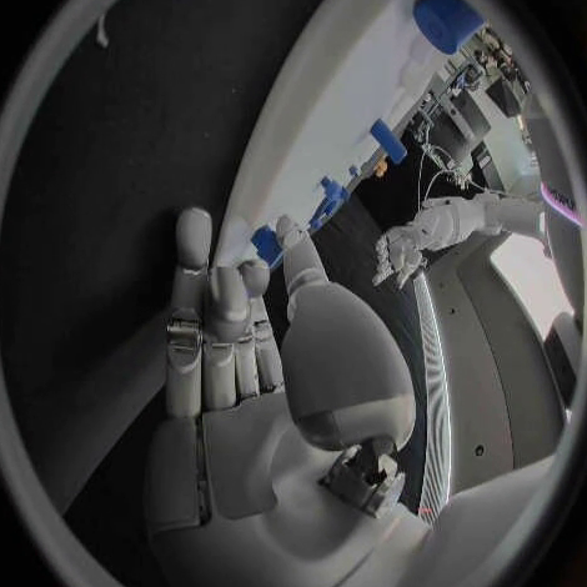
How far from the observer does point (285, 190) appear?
8.3 cm

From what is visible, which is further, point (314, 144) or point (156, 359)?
point (156, 359)

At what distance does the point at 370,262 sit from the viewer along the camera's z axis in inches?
63.81

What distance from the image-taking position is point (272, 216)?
0.099m

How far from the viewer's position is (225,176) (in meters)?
0.063

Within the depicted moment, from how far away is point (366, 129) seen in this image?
0.358 ft

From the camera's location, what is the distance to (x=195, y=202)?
0.059m

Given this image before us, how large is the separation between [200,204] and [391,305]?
1.847 metres

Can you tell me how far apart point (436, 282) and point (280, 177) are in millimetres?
3123

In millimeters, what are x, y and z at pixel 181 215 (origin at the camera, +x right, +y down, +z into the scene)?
(-42, -24, 53)

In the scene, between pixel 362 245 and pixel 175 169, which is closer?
pixel 175 169

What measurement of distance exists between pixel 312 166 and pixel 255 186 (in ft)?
0.135

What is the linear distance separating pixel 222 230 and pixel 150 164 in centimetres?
5.6

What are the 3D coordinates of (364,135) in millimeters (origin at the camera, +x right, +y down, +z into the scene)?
(65, -114, 120)

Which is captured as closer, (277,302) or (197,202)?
(197,202)

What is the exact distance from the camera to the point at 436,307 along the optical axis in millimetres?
2000

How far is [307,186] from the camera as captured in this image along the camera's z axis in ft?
0.374

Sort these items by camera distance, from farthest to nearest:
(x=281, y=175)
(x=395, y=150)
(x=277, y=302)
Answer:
(x=277, y=302), (x=395, y=150), (x=281, y=175)

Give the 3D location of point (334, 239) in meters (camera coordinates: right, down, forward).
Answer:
(0.331, -0.353, 1.327)

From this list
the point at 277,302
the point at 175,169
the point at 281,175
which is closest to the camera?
the point at 175,169

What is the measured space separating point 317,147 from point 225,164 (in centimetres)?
4.6

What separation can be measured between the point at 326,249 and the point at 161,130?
121.0 centimetres

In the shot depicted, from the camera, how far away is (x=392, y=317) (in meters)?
1.477
